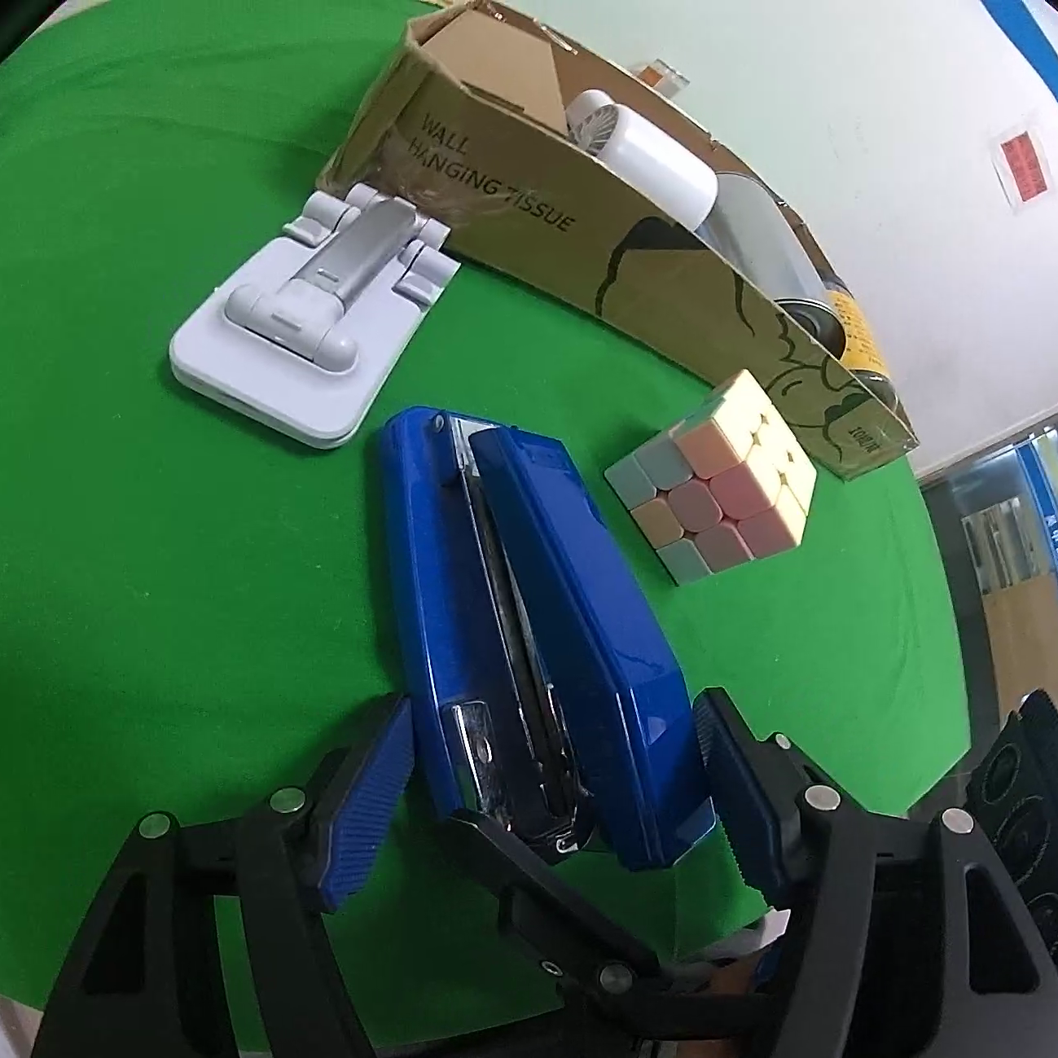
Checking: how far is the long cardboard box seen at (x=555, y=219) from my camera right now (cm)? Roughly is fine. 18
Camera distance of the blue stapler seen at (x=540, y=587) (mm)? 129
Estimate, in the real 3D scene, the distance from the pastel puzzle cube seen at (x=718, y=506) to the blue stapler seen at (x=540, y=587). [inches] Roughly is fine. 4
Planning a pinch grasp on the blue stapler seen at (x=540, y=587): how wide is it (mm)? 67
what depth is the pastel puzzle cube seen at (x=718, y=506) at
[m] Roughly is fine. 0.19
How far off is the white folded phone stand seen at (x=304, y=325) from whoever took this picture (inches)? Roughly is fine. 5
